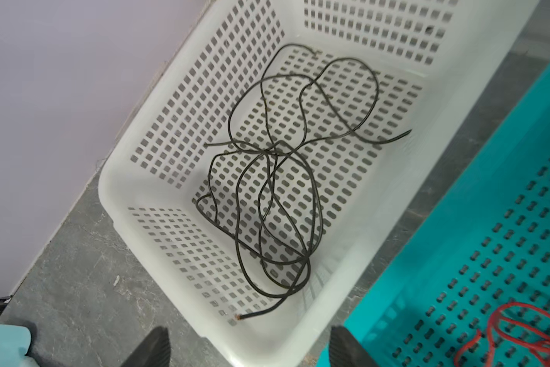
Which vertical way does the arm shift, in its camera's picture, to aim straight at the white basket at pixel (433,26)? up
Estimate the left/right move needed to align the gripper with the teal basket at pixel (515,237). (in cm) right by 22.9 cm
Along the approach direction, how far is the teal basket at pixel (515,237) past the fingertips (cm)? 11.6 cm
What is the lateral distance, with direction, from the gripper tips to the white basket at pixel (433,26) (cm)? right by 18.3 cm
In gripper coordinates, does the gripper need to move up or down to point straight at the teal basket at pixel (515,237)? down
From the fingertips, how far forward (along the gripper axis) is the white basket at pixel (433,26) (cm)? 22.9 cm
